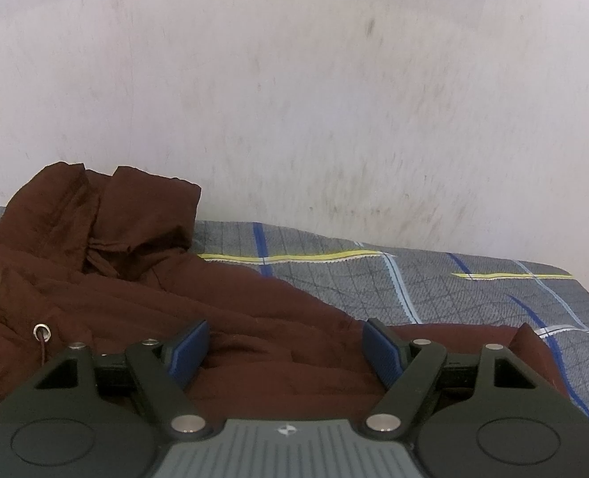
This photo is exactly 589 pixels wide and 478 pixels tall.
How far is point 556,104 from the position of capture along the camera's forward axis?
323 mm

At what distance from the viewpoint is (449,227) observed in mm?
393

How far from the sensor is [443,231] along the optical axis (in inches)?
15.57

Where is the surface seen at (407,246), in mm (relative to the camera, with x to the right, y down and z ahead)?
(142, 8, 399)

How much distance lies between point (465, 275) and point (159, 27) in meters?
0.384

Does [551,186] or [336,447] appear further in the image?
[551,186]

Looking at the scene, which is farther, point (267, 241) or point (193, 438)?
point (267, 241)

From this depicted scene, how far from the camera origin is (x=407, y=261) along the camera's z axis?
0.899 ft

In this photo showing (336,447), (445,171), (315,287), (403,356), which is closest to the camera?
(336,447)

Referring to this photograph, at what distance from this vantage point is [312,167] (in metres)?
0.346

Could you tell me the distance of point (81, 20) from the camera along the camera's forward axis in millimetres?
236

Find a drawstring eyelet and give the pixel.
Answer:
[41, 330]

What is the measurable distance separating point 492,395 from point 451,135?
0.349 m

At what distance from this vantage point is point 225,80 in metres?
0.296

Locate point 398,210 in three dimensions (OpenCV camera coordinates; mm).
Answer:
(122, -35, 377)

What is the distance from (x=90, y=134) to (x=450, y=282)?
1.274 feet

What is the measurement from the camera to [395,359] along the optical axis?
94mm

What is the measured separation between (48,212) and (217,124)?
193 mm
